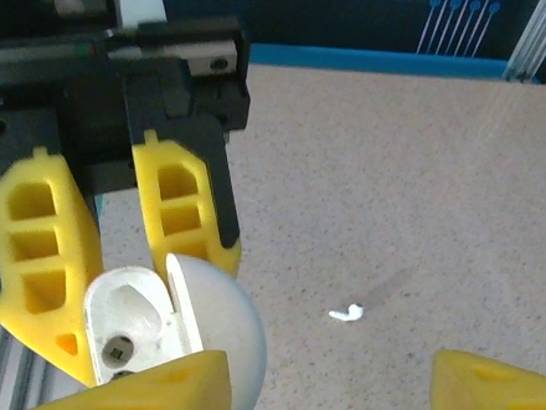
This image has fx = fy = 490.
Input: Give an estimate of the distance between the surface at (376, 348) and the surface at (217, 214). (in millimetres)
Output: 341
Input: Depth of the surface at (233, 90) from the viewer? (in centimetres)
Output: 18
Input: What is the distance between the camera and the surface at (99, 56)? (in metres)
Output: 0.14
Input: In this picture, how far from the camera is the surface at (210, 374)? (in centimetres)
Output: 8
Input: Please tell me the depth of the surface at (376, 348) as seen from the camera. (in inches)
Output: 17
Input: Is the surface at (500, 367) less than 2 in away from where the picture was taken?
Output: No
